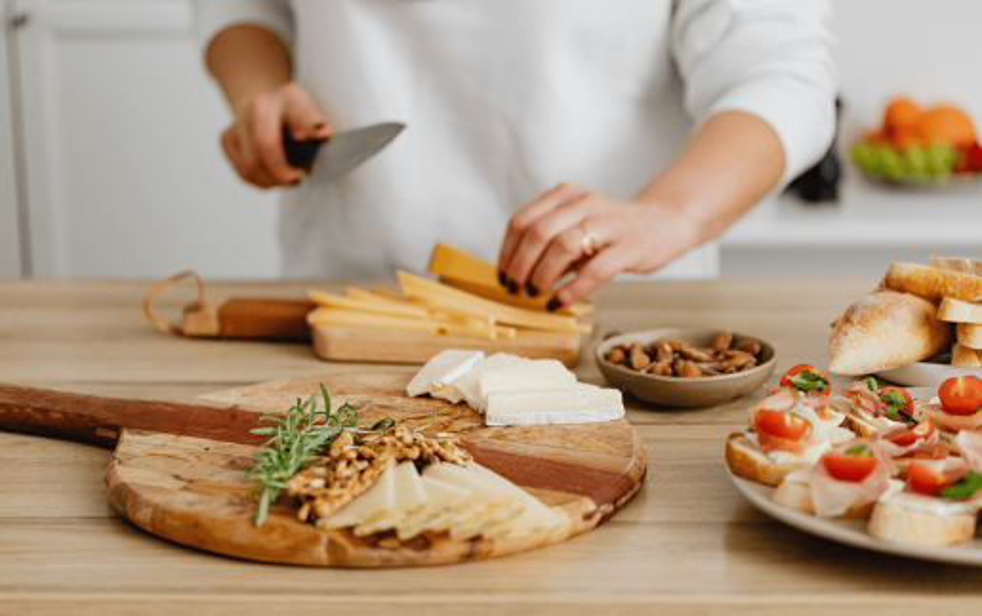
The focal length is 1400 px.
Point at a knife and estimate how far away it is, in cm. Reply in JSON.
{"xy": [340, 149], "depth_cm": 138.3}
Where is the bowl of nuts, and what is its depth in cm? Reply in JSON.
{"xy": [685, 365], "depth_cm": 103.1}
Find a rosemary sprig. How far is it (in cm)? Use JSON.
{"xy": [296, 445], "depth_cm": 87.4}
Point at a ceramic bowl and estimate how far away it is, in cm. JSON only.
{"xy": [685, 386], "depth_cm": 101.1}
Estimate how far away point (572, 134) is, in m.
1.480
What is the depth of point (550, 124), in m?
1.471
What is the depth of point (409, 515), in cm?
80.7
